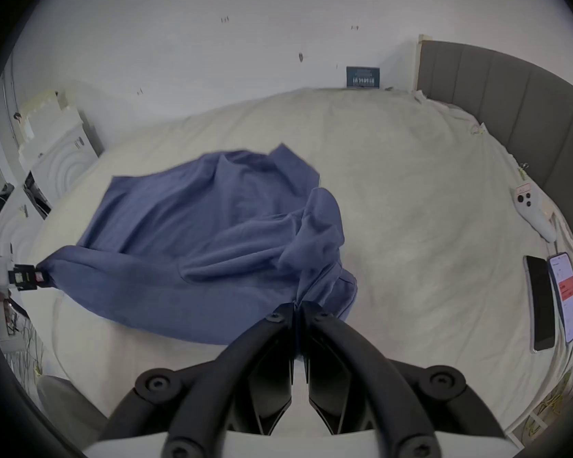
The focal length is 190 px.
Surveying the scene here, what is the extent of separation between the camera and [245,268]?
0.200 meters

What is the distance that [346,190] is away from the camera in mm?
275

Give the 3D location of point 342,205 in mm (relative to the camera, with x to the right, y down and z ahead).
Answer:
(77, -32, 260)

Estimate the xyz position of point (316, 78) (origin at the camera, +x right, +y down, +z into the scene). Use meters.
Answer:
(0.135, -0.753, 0.775)

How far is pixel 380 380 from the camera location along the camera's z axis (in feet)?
0.140

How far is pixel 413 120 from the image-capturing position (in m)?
0.398

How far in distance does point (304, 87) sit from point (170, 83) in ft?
2.509

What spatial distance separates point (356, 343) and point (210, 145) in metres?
0.532

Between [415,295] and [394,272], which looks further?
[394,272]

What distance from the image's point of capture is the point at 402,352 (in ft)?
0.455

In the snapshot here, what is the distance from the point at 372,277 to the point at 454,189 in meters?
0.218

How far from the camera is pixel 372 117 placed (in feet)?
1.416

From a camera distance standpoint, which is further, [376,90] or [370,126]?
[376,90]

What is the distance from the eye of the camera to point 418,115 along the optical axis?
0.418 metres

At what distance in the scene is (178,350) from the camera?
0.591 ft

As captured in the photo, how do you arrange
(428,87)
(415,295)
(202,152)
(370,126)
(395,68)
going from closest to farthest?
(415,295) < (370,126) < (202,152) < (428,87) < (395,68)

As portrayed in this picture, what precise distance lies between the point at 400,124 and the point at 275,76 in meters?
0.726

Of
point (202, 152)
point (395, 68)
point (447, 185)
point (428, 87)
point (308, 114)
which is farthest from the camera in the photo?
point (395, 68)

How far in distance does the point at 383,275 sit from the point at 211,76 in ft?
3.757

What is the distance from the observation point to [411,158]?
0.967 feet

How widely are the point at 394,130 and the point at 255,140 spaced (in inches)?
13.15

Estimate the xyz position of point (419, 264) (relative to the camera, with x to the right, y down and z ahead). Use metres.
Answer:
(0.152, 0.043, 0.188)

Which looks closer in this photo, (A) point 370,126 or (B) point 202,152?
(A) point 370,126
